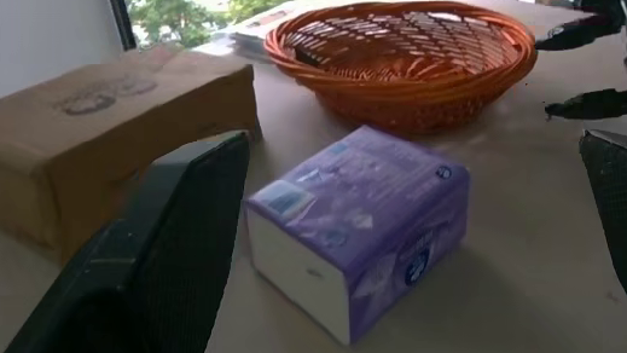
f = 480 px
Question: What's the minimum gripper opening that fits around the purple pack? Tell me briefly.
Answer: Around 12.4 centimeters, I'd say.

